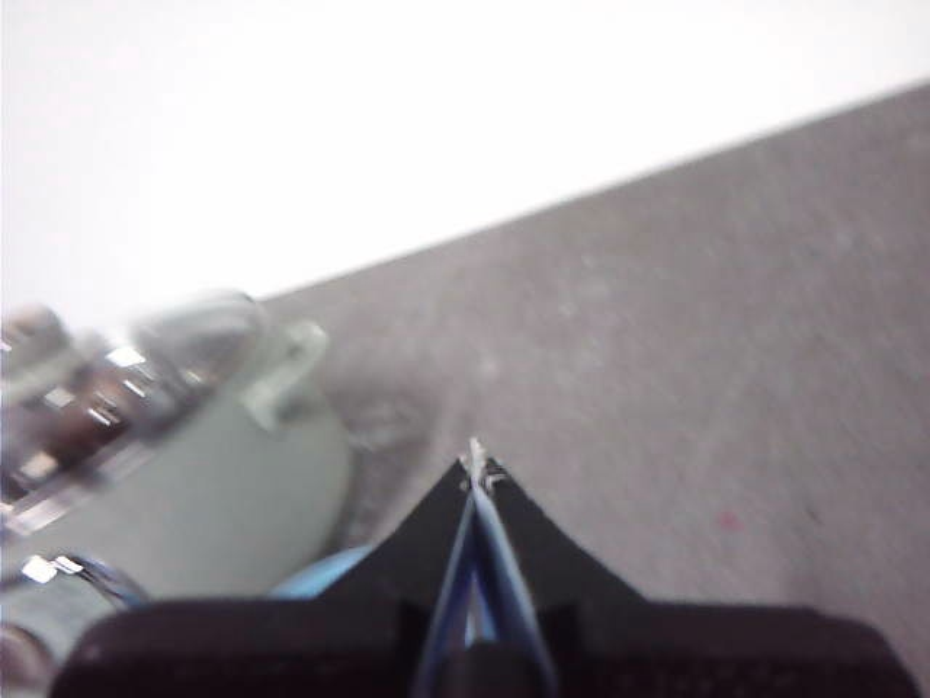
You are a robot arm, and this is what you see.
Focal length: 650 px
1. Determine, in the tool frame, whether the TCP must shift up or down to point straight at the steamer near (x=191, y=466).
down
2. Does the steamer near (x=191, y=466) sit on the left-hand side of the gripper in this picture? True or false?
true
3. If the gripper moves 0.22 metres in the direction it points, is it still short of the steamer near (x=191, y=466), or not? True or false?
false
